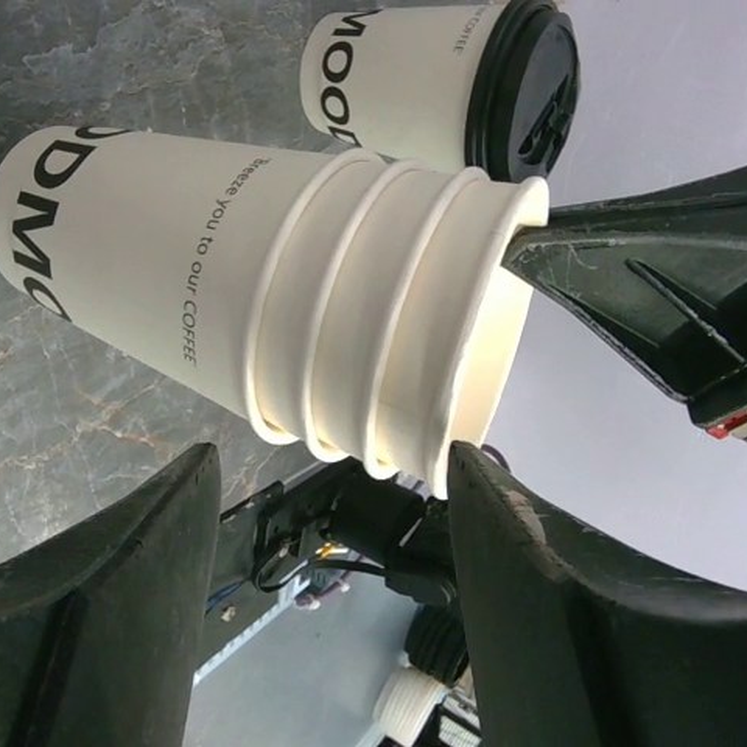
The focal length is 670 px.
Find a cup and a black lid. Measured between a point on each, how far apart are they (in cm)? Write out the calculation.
Cup: pixel (441, 86), depth ~ 29.7 cm
Black lid: pixel (528, 73), depth ~ 28.3 cm
Offset in the image plane ~ 3.5 cm
Depth offset = 29.7 - 28.3 = 1.4 cm
Distance = sqrt(offset in the image plane**2 + depth offset**2) = sqrt(3.5**2 + 1.4**2) = 3.8 cm
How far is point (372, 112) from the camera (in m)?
0.327
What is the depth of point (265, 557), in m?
0.464
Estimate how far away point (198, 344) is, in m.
0.175
